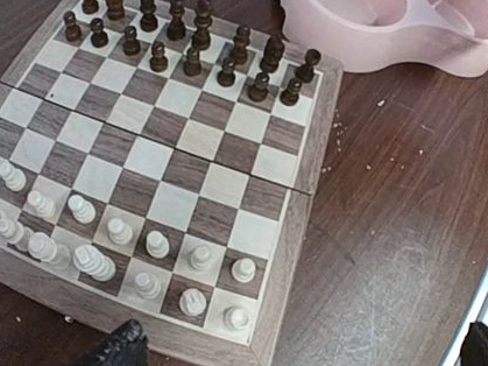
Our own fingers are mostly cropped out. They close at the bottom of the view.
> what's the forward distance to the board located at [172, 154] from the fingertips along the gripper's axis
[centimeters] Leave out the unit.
19.3
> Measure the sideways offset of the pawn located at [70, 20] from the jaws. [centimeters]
left by 20.4
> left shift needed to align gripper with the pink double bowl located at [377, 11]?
no
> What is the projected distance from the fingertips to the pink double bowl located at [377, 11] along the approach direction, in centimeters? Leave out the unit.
41.7
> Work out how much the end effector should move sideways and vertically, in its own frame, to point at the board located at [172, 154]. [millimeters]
left by 100, down by 36
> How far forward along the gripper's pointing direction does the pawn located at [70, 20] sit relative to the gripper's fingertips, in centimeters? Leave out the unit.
24.2
